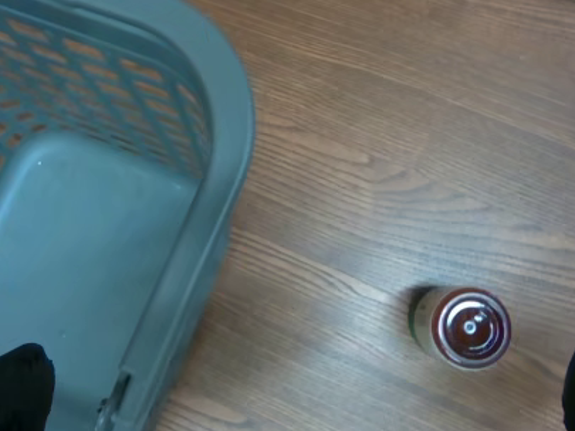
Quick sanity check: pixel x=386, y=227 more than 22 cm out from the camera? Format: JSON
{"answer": true}

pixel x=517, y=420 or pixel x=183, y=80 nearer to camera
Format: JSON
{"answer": "pixel x=183, y=80"}

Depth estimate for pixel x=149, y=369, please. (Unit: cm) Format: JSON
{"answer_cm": 17.6}

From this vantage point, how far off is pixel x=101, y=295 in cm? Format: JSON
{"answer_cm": 43.9}

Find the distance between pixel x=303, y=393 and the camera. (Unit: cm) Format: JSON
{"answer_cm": 44.1}

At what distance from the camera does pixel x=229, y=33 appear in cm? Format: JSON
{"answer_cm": 50.4}

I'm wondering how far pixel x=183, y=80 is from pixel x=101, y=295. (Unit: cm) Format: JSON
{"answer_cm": 28.8}

